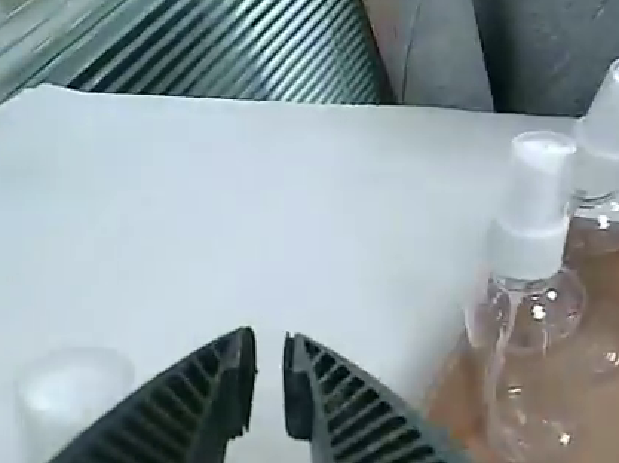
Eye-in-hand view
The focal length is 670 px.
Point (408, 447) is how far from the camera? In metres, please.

approximately 0.098 m

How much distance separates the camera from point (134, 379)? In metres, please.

approximately 0.401 m

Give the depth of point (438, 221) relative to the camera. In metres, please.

approximately 0.442 m

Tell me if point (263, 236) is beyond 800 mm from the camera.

no

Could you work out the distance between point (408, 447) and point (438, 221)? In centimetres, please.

approximately 35.4 cm

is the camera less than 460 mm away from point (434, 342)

yes

